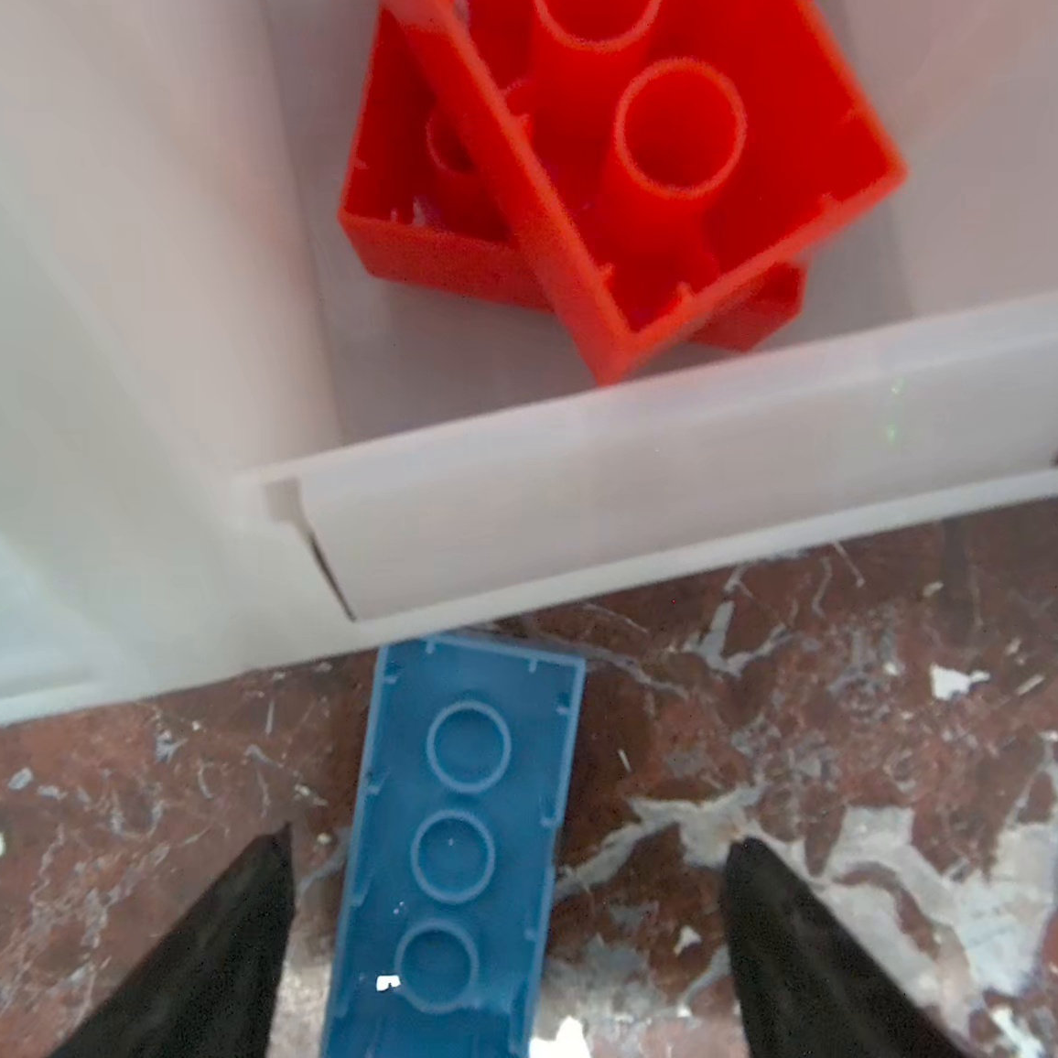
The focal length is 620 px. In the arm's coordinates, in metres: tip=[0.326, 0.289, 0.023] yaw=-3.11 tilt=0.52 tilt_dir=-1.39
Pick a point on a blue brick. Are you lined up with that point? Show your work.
Blue brick: at (449, 872)
Going straight down, the gripper lands at: (493, 858)
Error right in the picture ≈ -0.007 m
Error up in the picture ≈ -0.002 m
Picture right, in the arm's axes = (cos(yaw), sin(yaw)) = (cos(-3.11), sin(-3.11)) = (-1.000, -0.032)
Picture up, in the arm's axes = (-sin(yaw), cos(yaw)) = (0.032, -1.000)
Move = error right × picture right + error up × picture up = -0.007 × (-1.000, -0.032) + (-0.002) × (0.032, -1.000) = (0.007, 0.002) m
Target = tip + move = (0.326, 0.289) + (0.007, 0.002) = (0.333, 0.291) m
Length of the move = √(0.007² + 0.002²) = 0.007 m
Lined up (within 0.02 m)? 0.007 < 0.02, so yes
